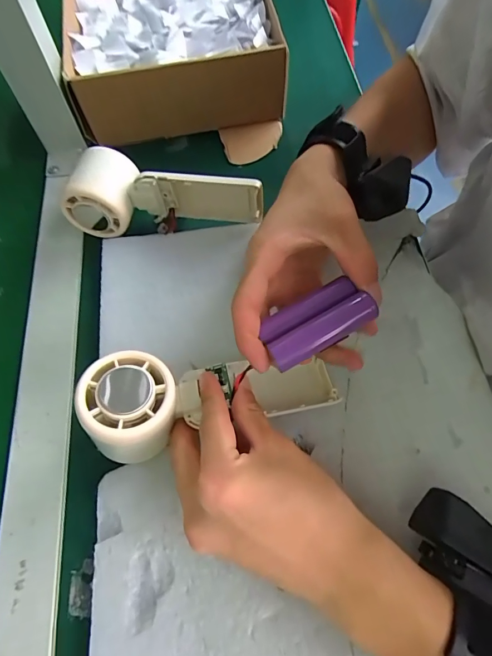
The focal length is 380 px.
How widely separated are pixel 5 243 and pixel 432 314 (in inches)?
27.19

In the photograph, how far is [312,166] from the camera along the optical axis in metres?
0.259

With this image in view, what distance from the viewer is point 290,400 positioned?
10.80 inches

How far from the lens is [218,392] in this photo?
0.749 ft

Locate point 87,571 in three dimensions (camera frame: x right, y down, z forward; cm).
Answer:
(-9.9, 15.2, 24.0)

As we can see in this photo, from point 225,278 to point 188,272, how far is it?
0.032 m

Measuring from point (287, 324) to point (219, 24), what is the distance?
0.351 meters

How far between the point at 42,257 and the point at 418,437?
0.336 m

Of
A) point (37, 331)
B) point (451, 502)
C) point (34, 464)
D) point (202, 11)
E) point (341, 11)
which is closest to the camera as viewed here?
point (451, 502)

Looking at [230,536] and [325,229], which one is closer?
[230,536]

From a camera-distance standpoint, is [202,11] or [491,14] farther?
[202,11]

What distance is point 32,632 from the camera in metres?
0.230

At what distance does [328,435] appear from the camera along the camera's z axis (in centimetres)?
26.8

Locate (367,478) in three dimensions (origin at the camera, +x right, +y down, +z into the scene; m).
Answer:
(0.080, 0.099, 0.254)

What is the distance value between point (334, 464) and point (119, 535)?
0.145 m

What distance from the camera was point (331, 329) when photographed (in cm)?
21.6

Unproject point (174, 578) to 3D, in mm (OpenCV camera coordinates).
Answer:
(-43, 151, 231)

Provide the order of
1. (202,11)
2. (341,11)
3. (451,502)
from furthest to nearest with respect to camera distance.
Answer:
1. (341,11)
2. (202,11)
3. (451,502)

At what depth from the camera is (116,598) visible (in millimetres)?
227

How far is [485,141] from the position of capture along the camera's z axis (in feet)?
0.970

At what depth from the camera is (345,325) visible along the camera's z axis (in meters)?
0.216

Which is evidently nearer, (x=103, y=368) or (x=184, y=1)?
(x=103, y=368)

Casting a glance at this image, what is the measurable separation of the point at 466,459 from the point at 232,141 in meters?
0.347
